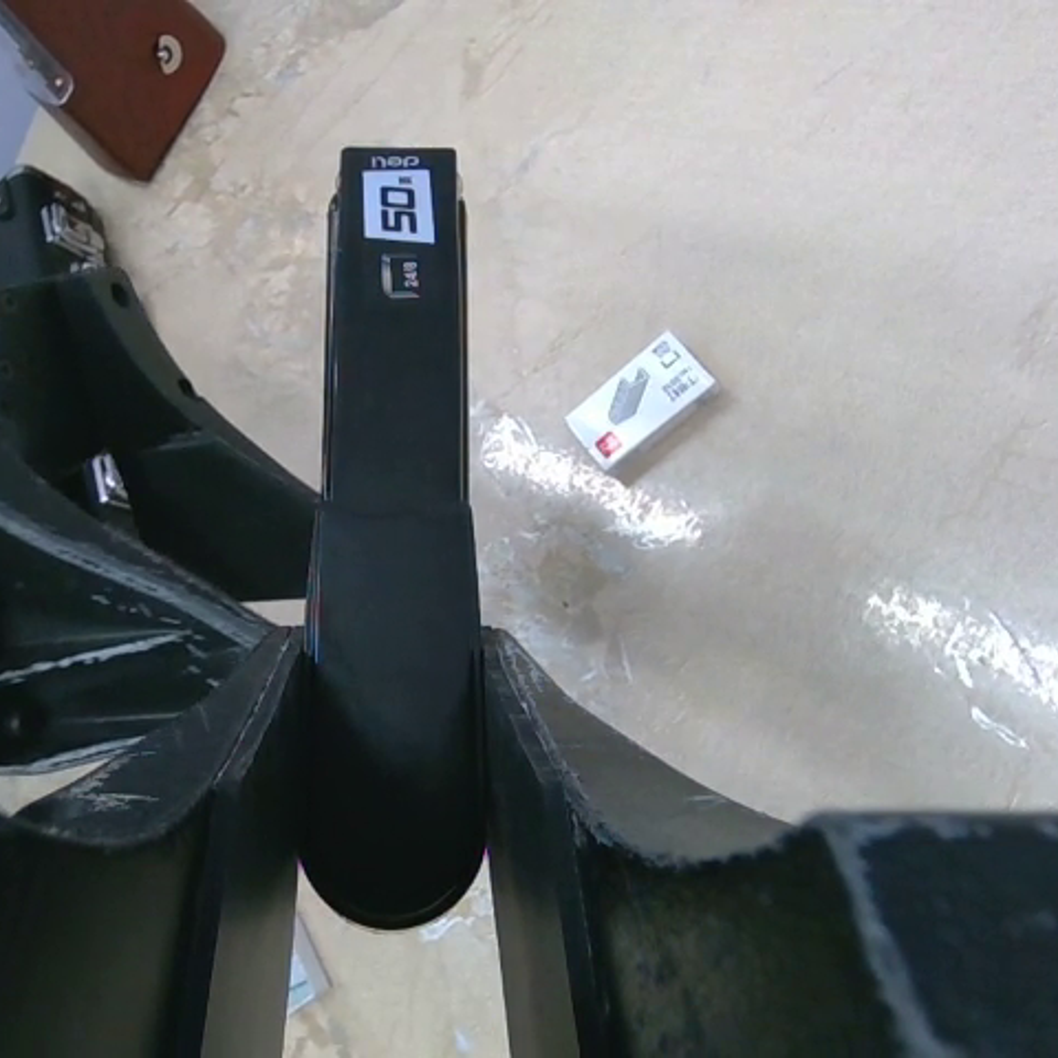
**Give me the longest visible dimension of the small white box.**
5 centimetres

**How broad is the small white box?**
3 centimetres

